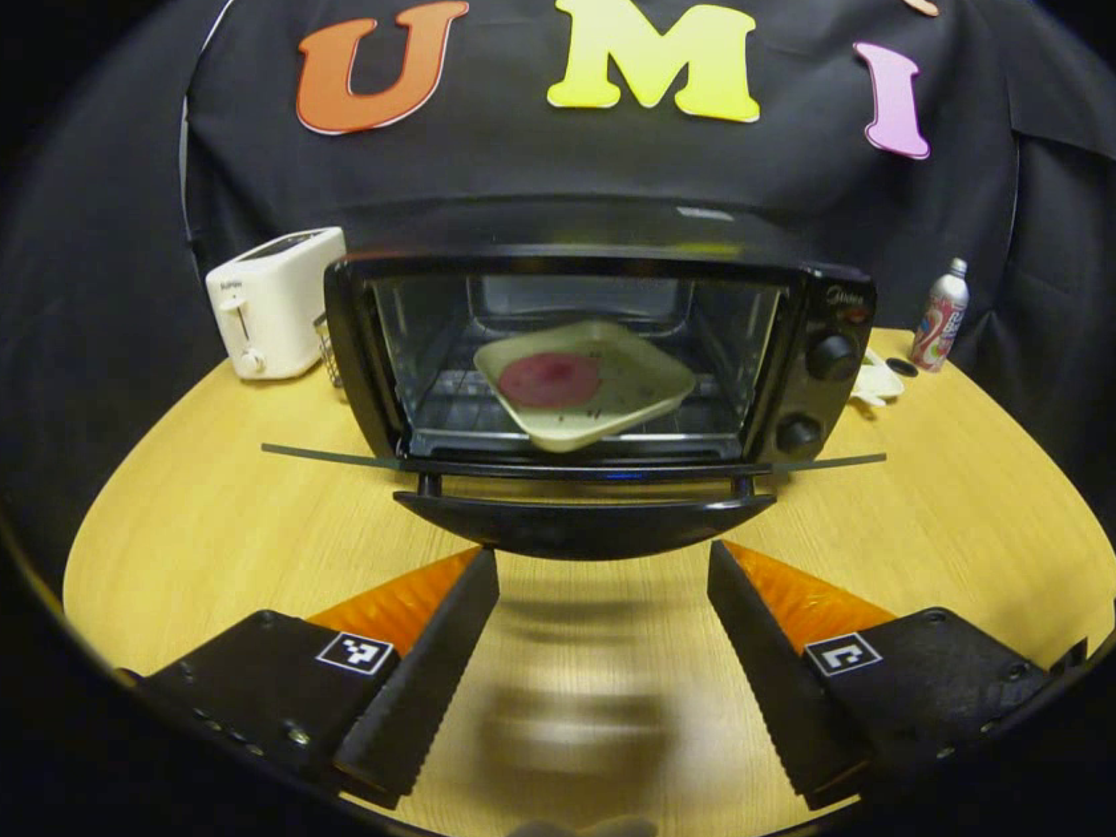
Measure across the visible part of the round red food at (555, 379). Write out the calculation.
Physical span ≈ 7.4 cm
Edges: (498, 379), (599, 379)
Apparent span = 599 - 498 = 101 px
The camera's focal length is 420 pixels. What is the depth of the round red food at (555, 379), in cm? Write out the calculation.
Depth = focal length · physical span / apparent span = 420 · 7.4 / 101 = 30.8 cm
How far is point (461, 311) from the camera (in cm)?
38.7
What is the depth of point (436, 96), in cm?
45.2
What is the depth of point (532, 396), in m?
0.286
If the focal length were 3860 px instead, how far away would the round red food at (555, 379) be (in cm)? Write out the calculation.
Depth = focal length · physical span / apparent span = 3860 · 7.4 / 101 = 282.8 cm
